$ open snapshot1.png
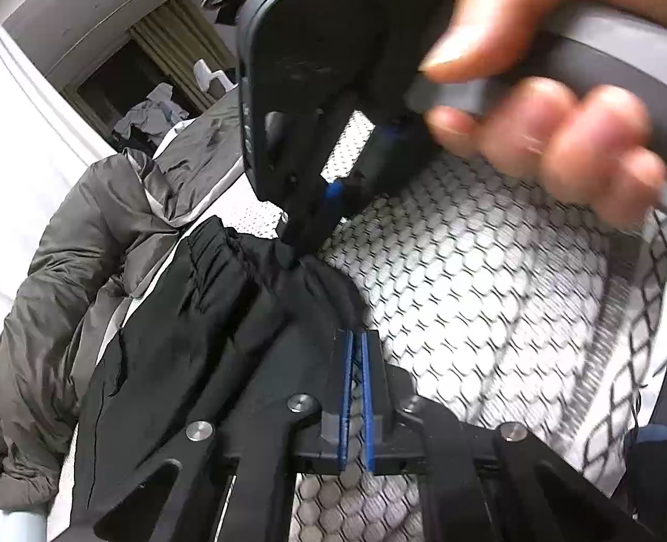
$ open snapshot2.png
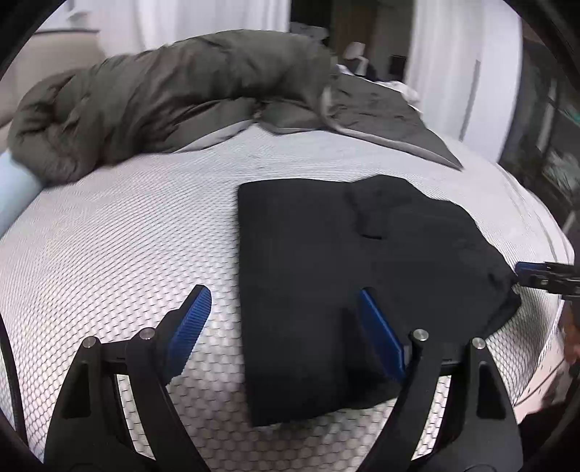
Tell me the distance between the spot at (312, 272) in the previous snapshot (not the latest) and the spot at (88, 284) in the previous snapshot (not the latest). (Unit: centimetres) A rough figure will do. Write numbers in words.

Seventy-nine centimetres

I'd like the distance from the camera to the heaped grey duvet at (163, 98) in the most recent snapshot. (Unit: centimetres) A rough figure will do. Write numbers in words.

Forty centimetres

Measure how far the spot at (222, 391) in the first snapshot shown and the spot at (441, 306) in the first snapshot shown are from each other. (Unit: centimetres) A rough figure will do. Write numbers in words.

Eleven centimetres

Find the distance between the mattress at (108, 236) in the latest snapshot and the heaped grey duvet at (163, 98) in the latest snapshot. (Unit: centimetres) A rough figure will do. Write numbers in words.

Thirty-six centimetres

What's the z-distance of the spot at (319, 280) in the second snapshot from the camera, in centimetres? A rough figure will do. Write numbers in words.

Sixteen centimetres

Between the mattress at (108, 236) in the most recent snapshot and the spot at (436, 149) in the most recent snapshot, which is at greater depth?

The spot at (436, 149) in the most recent snapshot

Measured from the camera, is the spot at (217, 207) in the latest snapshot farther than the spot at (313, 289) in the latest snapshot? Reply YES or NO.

YES

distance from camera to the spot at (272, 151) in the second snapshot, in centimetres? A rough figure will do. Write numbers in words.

Forty-eight centimetres

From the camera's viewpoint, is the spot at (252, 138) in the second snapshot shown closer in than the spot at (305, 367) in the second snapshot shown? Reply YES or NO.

NO

